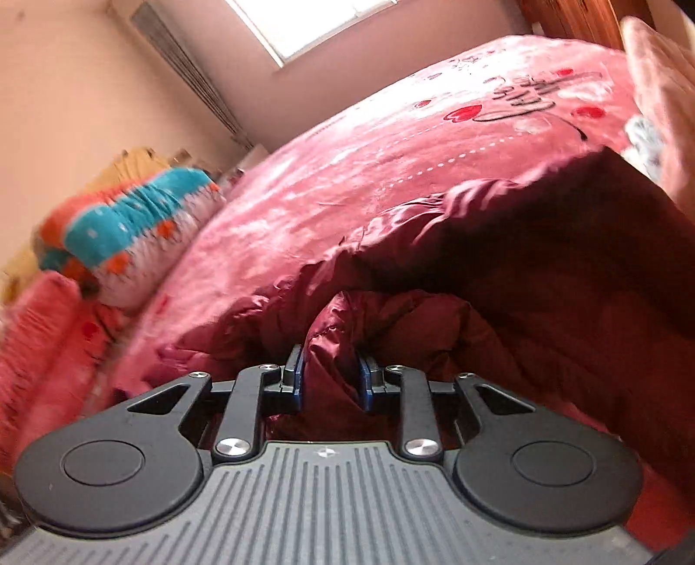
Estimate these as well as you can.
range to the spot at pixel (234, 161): 2.48 m.
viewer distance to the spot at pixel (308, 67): 2.04 m.
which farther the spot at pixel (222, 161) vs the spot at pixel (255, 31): The spot at pixel (222, 161).
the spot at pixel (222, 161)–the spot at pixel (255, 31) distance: 1.15 m.
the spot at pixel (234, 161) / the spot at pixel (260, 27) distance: 1.20 m.
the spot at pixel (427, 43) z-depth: 1.83 m.
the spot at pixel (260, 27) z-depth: 1.85 m.
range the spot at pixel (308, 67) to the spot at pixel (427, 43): 0.93 m.
